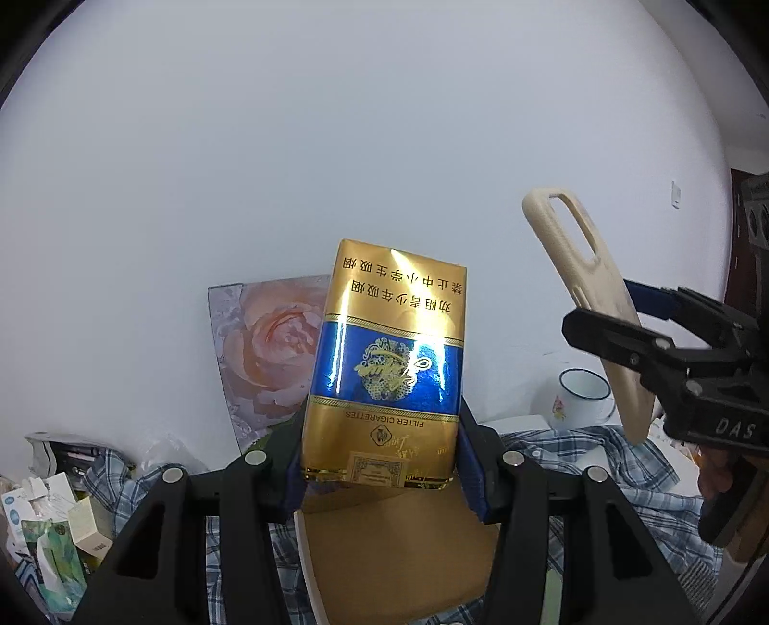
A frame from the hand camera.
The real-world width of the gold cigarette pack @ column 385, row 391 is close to 4.8 cm.
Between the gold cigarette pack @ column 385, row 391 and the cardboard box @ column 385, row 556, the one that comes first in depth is the gold cigarette pack.
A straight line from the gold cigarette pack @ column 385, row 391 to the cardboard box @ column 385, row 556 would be 30.3 cm long.
